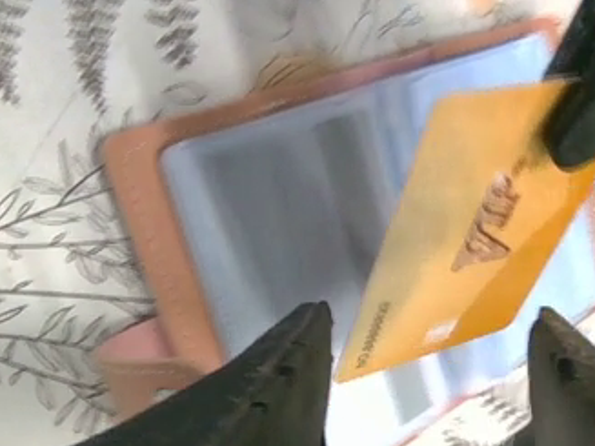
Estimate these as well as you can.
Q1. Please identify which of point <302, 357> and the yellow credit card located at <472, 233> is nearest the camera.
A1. Point <302, 357>.

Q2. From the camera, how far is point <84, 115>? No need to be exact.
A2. ~18 cm.

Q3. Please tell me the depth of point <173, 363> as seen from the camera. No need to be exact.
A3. ~18 cm.

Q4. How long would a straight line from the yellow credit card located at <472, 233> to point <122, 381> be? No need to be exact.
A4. ~8 cm.

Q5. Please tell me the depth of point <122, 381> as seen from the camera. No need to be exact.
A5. ~18 cm.

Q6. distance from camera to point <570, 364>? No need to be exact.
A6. ~10 cm.

